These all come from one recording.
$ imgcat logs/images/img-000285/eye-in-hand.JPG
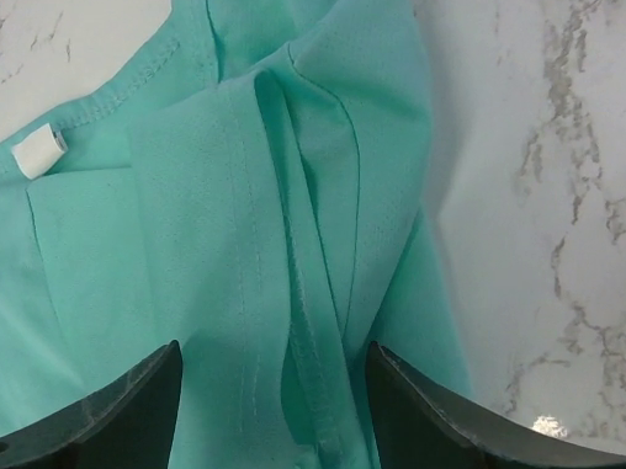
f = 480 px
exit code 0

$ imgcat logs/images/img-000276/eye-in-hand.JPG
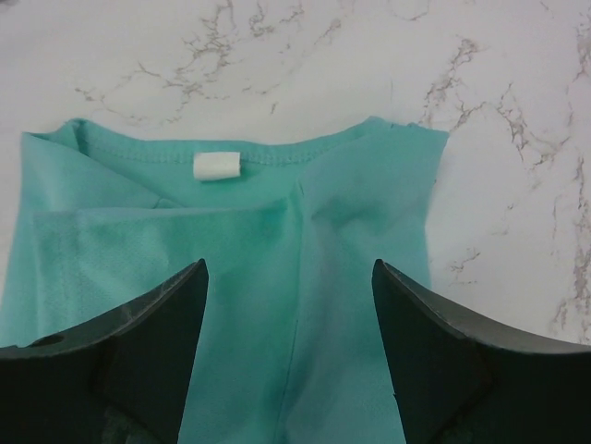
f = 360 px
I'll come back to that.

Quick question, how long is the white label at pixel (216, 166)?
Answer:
Approx. 2.6 cm.
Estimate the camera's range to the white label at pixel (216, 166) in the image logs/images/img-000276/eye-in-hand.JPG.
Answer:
Approx. 19.4 cm.
